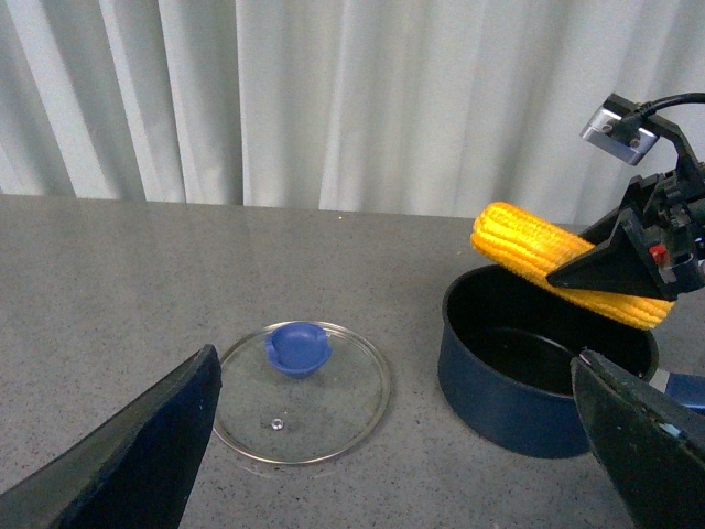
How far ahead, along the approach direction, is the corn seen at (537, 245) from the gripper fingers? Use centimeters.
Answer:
21.0 centimeters
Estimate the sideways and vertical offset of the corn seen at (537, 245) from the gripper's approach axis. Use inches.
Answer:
5.0 inches to the right, then 2.9 inches down
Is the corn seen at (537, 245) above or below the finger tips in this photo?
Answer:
above
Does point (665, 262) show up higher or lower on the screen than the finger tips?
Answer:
higher
